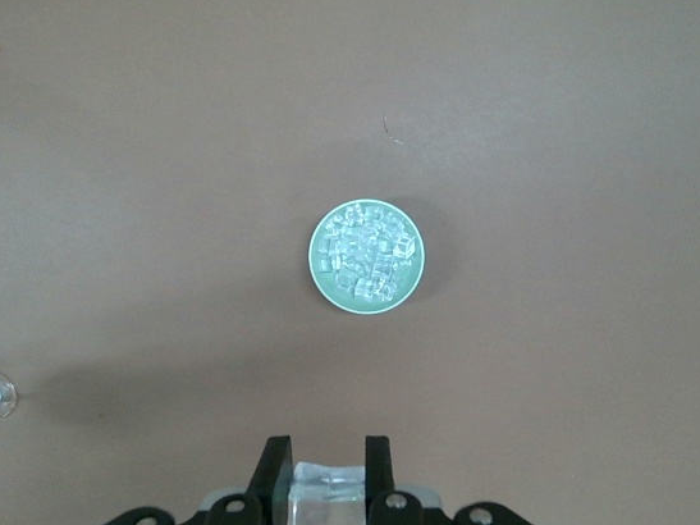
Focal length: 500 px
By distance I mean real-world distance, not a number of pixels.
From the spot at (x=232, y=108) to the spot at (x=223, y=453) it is 46.0 centimetres.
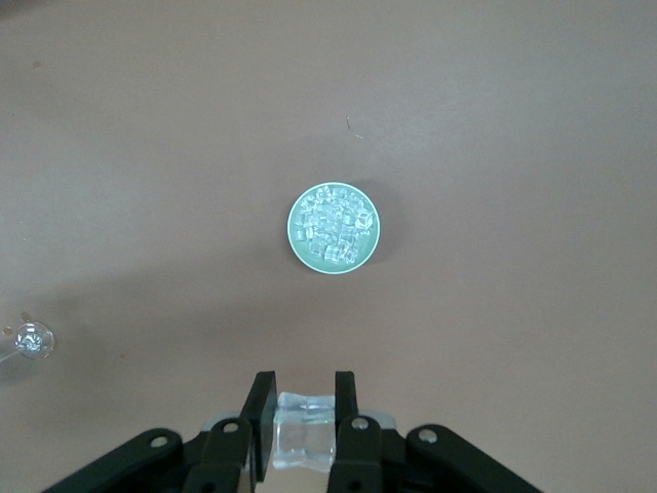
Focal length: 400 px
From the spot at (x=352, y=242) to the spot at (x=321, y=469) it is 45.4 centimetres.
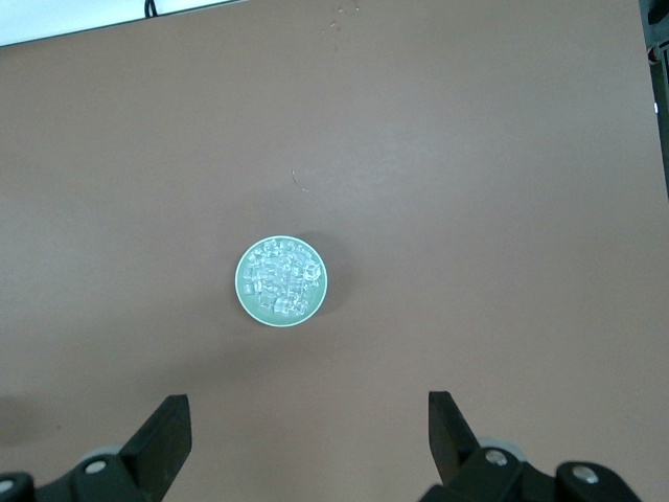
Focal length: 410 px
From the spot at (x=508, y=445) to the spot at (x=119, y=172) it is 77.1 centimetres.
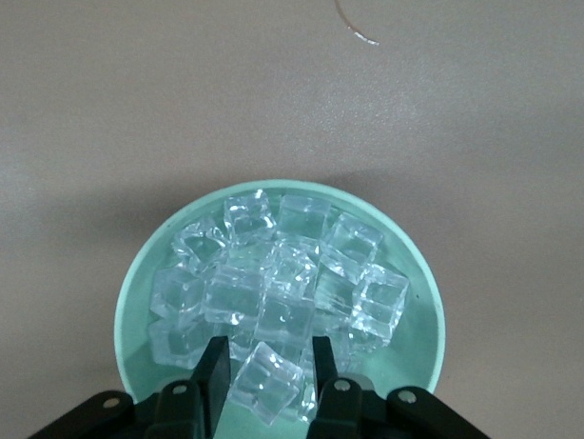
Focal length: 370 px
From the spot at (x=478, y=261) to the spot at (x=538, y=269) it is 3.3 centimetres.
